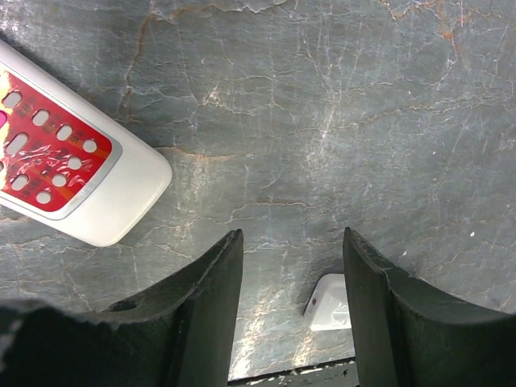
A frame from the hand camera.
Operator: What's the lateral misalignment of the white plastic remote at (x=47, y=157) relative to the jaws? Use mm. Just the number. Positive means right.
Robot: -98
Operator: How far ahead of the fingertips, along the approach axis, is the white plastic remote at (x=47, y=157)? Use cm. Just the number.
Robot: 1.9
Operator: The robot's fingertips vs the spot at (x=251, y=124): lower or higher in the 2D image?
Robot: lower
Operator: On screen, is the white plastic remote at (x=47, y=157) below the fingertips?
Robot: no
